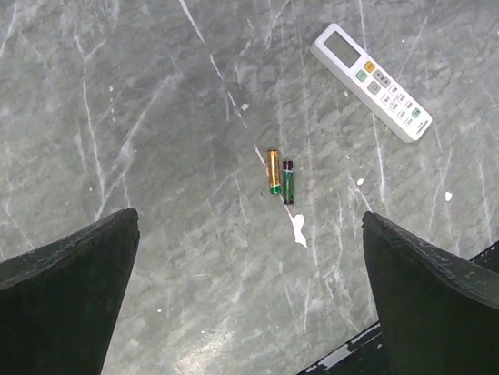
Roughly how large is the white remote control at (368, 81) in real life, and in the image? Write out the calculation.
True span ~ 14.7 cm
Edge pixels: (321, 35), (422, 133)
Apparent span = sqrt((422 - 321)**2 + (133 - 35)**2) = 141 px
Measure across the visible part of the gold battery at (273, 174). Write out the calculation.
True span ~ 4.4 cm
Edge pixels: (273, 149), (274, 194)
Apparent span = sqrt((274 - 273)**2 + (194 - 149)**2) = 45 px
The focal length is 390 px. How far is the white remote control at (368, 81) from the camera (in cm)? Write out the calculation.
Distance from the camera = focal length * true span / apparent span = 390 * 14.7 / 141 = 40.7 cm
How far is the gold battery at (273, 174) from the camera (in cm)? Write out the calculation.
Distance from the camera = focal length * true span / apparent span = 390 * 4.4 / 45 = 38.1 cm
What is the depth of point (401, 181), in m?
0.42
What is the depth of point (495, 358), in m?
0.06
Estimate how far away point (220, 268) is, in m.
0.37
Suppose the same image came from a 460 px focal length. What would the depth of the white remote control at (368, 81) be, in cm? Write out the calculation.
Distance from the camera = focal length * true span / apparent span = 460 * 14.7 / 141 = 48.0 cm
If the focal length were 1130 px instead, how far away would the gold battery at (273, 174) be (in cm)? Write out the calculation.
Distance from the camera = focal length * true span / apparent span = 1130 * 4.4 / 45 = 110.5 cm
